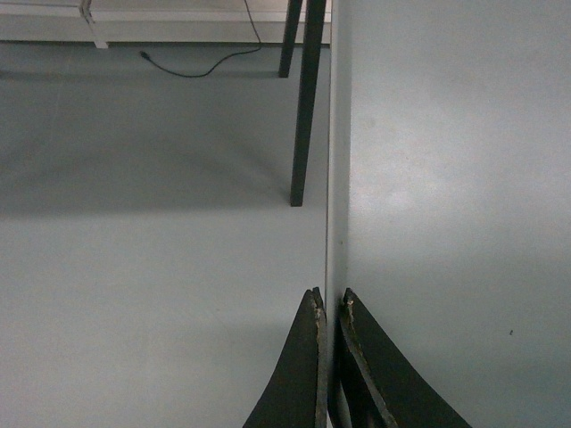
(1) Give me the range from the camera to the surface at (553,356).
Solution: approx. 10.5 cm
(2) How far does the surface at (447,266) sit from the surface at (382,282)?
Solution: approx. 2.1 cm
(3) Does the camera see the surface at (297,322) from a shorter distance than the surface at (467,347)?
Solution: yes
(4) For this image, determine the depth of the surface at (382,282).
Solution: approx. 10.6 cm
